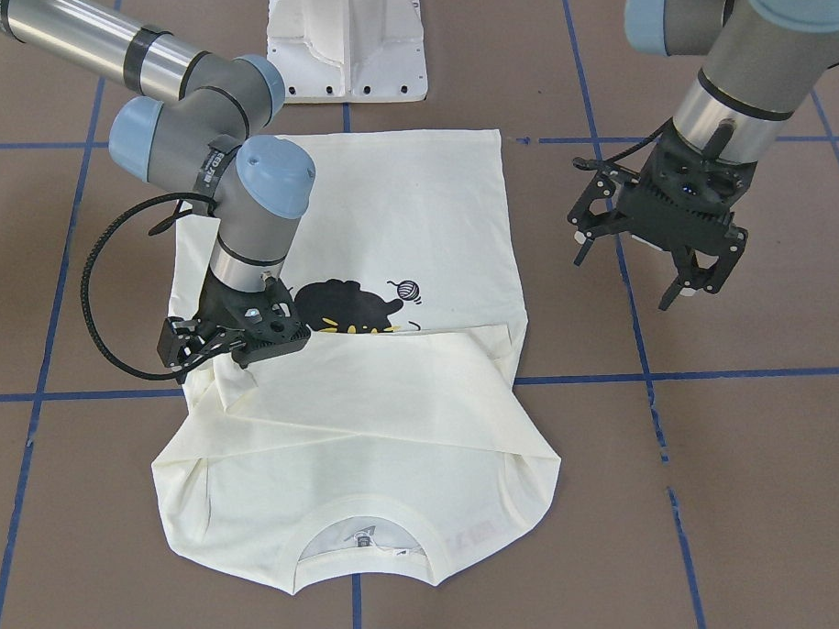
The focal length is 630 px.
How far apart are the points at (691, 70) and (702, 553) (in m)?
0.795
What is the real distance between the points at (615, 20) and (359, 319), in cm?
74.0
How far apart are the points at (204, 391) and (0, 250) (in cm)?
37.4
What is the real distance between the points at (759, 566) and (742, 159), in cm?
53.9
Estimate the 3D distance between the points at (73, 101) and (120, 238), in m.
0.277
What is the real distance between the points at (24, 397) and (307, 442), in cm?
37.0
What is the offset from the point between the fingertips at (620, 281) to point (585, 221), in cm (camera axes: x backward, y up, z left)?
2.8, 5.7, 4.3
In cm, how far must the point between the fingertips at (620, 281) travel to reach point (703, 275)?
7.8
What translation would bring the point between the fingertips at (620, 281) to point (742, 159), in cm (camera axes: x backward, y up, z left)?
15.6, 8.7, -3.6
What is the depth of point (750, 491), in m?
0.804
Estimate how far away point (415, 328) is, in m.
0.869
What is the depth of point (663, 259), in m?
0.937
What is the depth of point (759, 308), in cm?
91.1
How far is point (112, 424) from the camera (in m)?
0.798
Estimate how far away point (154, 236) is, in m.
0.917
